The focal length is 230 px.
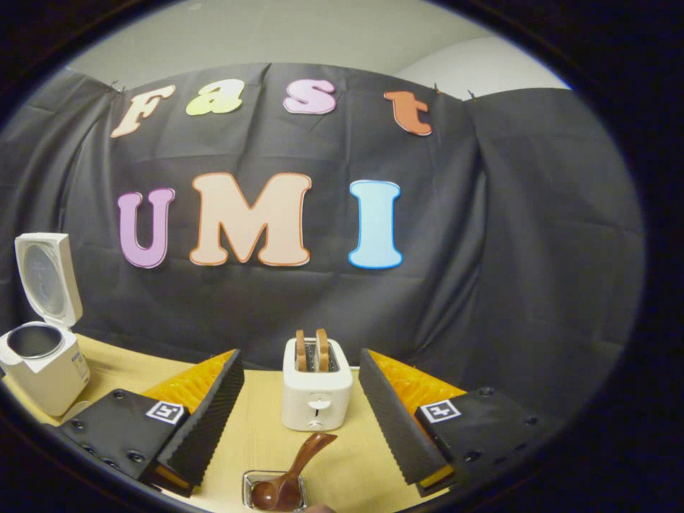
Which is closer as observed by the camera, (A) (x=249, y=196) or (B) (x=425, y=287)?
(A) (x=249, y=196)

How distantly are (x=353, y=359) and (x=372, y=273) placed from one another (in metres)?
0.334

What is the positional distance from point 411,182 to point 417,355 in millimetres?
690

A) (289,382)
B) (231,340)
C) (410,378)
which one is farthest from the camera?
(231,340)

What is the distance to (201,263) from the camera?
0.576 metres

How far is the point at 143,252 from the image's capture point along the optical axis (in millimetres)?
529

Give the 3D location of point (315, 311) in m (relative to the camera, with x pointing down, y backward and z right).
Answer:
(0.193, -0.683, -0.079)

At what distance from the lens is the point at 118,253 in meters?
0.497

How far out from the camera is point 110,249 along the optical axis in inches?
19.06

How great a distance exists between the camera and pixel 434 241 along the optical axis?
708mm

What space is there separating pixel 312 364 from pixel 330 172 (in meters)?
0.595

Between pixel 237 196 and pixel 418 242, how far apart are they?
577 millimetres

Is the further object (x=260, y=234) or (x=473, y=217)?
(x=473, y=217)

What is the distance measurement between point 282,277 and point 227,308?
205 millimetres

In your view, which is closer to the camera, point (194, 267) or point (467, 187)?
point (194, 267)

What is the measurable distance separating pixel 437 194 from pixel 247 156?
630 mm

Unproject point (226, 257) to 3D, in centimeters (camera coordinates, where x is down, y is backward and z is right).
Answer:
(0.2, -59.6, -32.8)

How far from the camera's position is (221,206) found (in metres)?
0.573

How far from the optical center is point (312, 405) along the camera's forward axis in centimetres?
30.3

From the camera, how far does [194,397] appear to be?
6.8 centimetres

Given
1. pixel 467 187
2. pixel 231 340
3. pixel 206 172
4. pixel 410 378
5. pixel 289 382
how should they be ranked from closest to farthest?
pixel 410 378, pixel 289 382, pixel 206 172, pixel 231 340, pixel 467 187

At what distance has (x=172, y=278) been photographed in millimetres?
561

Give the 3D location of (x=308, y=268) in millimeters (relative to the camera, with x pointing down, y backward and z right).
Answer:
(39, -662, -96)
